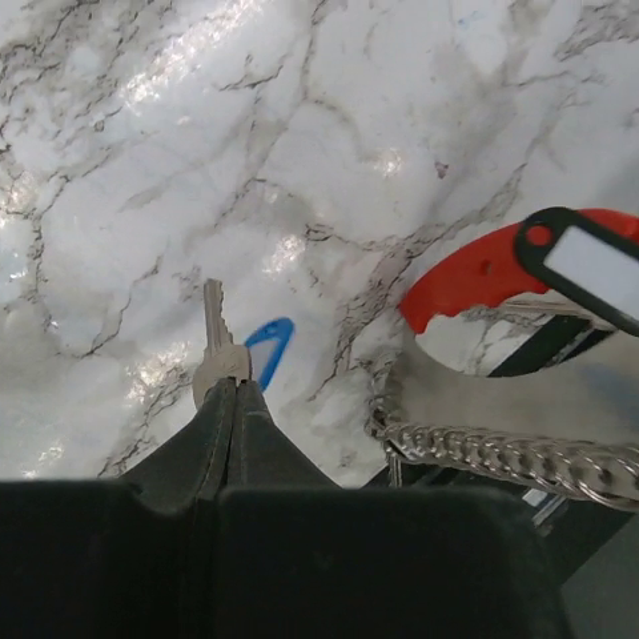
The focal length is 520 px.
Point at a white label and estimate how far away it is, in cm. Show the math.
Pixel: (610, 276)
Edge pixels: (596, 296), (621, 252)
Apparent size = √((621 − 596)² + (296 − 252)²) = 51 px
Real size ≈ 1.3 cm
Distance = focal length × real size ÷ apparent size = 520 × 1.3 ÷ 51 = 13.3 cm
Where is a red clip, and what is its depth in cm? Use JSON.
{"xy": [483, 273], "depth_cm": 19.6}
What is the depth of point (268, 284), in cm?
23.6
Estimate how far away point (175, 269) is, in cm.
22.4
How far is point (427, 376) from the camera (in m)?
0.242
